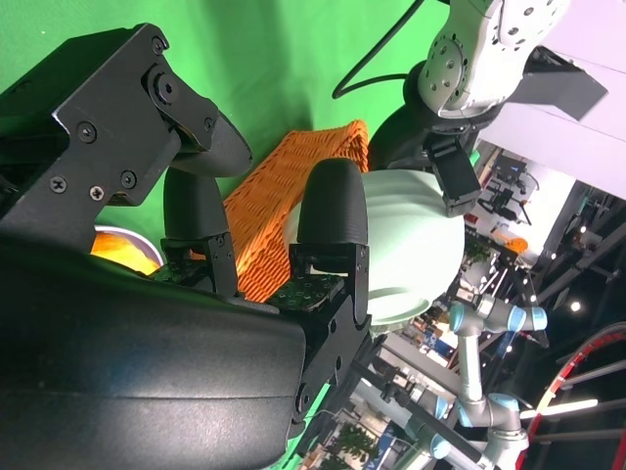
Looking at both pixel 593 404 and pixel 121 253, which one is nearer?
pixel 121 253

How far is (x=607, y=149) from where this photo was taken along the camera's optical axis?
2335mm

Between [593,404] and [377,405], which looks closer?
[377,405]

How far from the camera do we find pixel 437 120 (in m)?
0.31

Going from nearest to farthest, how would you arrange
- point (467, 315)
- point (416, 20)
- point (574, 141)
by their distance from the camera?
point (416, 20) < point (467, 315) < point (574, 141)

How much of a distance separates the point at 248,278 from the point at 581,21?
7.942 feet

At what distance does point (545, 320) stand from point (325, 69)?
3.841ft

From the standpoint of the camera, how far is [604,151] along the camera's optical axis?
7.713ft

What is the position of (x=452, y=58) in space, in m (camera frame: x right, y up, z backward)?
(0.100, 0.131, -0.281)

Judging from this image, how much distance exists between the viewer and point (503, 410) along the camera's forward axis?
157.2cm

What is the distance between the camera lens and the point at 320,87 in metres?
0.49

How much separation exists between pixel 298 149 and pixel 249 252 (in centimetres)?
15.6

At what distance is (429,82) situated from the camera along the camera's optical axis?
0.31 m

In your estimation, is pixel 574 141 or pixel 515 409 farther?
pixel 574 141

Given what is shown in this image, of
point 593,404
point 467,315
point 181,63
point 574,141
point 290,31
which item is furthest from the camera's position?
point 593,404

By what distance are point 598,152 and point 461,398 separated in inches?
72.75

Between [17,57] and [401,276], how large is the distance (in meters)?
0.32

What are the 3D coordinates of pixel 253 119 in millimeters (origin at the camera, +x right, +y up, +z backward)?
(-70, 124, -413)

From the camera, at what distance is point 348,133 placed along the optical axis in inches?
16.98

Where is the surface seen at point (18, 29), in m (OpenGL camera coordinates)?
(-0.164, 0.111, -0.205)

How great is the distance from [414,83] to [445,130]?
0.159ft

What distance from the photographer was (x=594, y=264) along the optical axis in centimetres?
533.4

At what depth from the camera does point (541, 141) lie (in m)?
2.54
